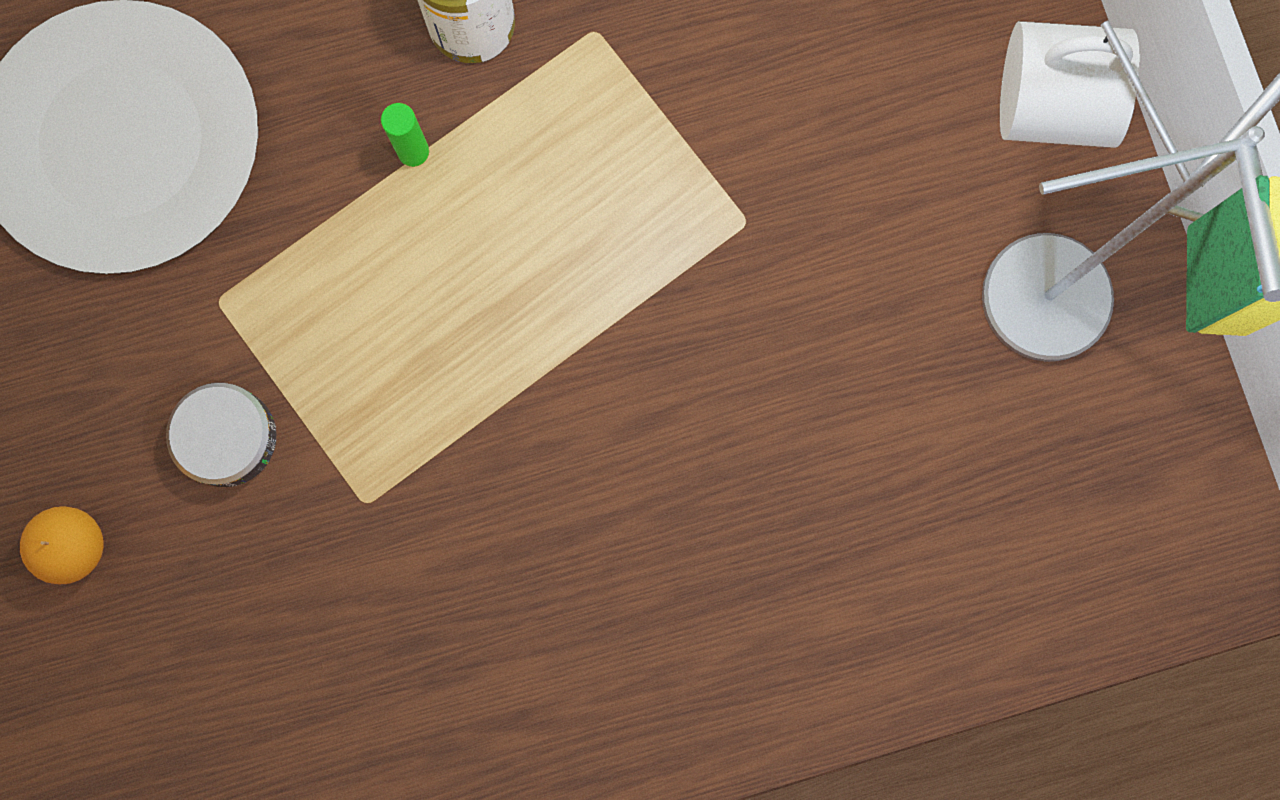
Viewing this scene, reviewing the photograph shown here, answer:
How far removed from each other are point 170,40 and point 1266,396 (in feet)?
3.244

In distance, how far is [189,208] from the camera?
123.3 centimetres

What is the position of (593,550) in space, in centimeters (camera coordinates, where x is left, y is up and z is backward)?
(3.9, -12.7, -119.9)

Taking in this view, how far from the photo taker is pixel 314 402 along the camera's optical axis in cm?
121.6

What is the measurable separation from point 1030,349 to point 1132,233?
217 millimetres

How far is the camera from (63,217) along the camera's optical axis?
1.233 meters

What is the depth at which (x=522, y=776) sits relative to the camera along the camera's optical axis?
117.1cm

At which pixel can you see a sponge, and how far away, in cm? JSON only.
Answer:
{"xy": [1229, 267], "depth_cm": 83.5}

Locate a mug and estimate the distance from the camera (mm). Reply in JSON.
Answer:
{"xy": [1067, 85], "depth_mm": 944}

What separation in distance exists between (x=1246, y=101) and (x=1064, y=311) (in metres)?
0.223

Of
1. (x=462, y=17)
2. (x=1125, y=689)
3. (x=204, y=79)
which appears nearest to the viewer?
(x=462, y=17)

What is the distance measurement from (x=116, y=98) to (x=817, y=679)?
31.10 inches

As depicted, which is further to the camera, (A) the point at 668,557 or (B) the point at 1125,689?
(B) the point at 1125,689

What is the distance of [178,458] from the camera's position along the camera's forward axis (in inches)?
46.26

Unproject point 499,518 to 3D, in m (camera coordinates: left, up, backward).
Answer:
(0.119, -0.100, -1.203)

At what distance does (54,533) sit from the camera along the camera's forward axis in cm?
114.3

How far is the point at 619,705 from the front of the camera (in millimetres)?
1180

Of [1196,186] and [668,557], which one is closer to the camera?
[1196,186]

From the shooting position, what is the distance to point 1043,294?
1219mm
